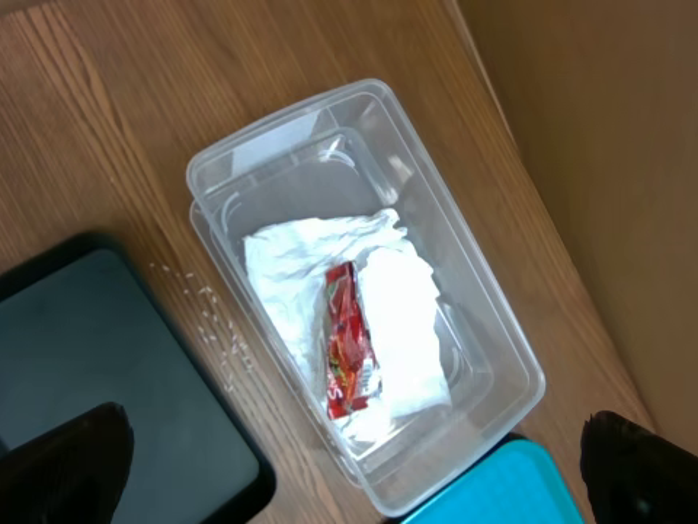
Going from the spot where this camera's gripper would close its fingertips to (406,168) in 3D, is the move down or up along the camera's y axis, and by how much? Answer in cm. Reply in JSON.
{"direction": "up", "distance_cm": 11.8}

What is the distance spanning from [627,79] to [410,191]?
220 mm

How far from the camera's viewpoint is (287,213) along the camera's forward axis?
1.502 feet

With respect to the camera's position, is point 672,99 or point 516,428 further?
point 516,428

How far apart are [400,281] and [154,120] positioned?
27.2 centimetres

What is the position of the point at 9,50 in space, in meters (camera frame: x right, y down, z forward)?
(-0.288, -0.180, 0.405)

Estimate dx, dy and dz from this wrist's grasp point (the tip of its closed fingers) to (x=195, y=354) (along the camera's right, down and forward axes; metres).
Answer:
(-0.138, 0.048, 0.330)

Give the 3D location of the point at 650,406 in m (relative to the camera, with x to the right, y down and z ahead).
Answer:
(0.376, 0.180, 0.574)

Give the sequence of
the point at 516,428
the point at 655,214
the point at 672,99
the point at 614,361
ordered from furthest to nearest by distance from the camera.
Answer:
the point at 614,361 > the point at 516,428 > the point at 655,214 > the point at 672,99

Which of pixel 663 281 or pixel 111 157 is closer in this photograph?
pixel 111 157

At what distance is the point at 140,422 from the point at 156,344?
0.066 meters

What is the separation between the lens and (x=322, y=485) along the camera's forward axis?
44.7cm

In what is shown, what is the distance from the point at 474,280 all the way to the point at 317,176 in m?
0.182

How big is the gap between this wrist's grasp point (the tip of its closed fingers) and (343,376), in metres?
0.316

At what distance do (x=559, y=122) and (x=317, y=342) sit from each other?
0.351 metres

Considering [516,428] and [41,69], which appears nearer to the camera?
[41,69]

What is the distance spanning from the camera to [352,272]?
0.429 m

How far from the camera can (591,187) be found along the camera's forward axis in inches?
19.94

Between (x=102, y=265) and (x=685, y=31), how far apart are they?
20.13 inches

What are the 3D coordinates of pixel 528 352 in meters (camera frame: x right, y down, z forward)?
(0.158, 0.080, 0.411)

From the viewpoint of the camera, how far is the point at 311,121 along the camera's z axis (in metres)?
0.406

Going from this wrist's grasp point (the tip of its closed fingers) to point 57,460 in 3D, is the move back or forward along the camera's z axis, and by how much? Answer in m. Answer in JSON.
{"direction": "back", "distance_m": 0.022}

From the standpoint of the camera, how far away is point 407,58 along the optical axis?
20.59 inches

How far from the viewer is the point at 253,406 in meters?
0.435

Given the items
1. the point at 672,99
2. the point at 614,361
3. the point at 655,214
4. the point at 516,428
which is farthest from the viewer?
the point at 614,361

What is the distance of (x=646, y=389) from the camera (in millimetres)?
569

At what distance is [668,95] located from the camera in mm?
394
